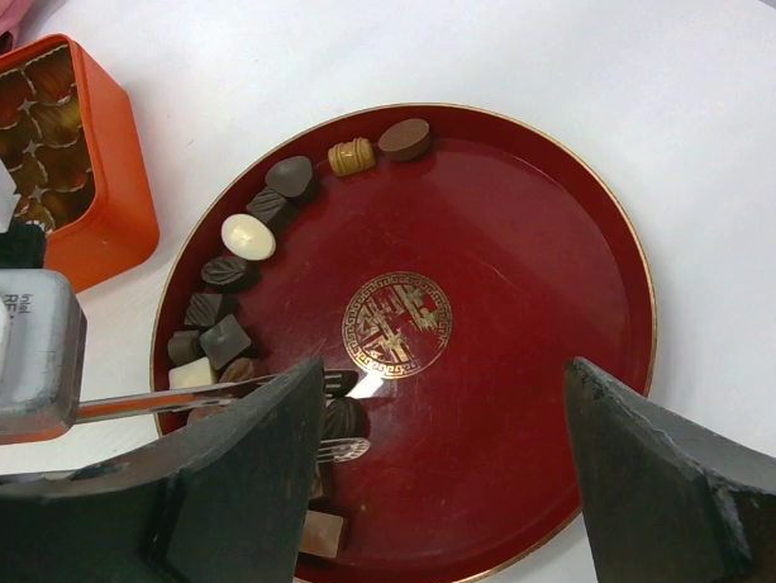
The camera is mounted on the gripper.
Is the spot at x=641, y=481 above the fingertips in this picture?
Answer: no
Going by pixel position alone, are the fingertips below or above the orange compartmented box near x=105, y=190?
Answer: below
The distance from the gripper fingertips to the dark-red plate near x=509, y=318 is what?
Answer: 184 mm
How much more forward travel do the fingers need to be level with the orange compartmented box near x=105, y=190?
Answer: 199 mm
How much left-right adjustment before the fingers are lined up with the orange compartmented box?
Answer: 221 mm to the left
